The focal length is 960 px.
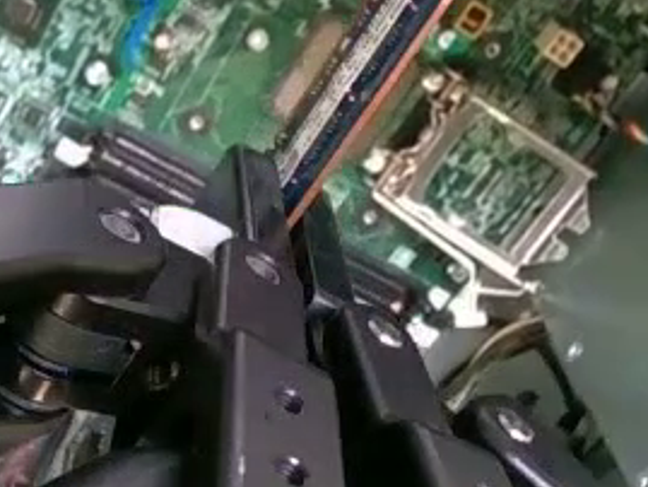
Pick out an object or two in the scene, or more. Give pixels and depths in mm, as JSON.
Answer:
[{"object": "ram", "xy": [401, 6], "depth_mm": 135}]

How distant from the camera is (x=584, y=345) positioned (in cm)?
31.8

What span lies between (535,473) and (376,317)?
30 mm

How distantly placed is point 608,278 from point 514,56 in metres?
0.083

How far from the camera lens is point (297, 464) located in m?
0.084

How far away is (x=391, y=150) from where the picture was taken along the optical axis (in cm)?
35.1

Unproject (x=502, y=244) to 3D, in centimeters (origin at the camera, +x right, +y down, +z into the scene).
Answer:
(6.4, 0.0, 35.6)

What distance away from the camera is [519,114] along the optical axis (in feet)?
1.144

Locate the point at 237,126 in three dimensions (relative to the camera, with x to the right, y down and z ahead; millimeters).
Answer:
(-32, -42, 342)

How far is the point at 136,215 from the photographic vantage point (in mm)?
112

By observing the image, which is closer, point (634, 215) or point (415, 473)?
point (415, 473)

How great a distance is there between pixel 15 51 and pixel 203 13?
0.219 ft

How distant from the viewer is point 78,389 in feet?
0.337

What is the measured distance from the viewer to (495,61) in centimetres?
34.0

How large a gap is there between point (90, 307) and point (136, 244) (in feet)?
0.038

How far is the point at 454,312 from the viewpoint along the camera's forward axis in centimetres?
38.6

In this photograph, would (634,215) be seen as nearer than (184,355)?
No

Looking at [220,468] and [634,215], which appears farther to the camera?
[634,215]
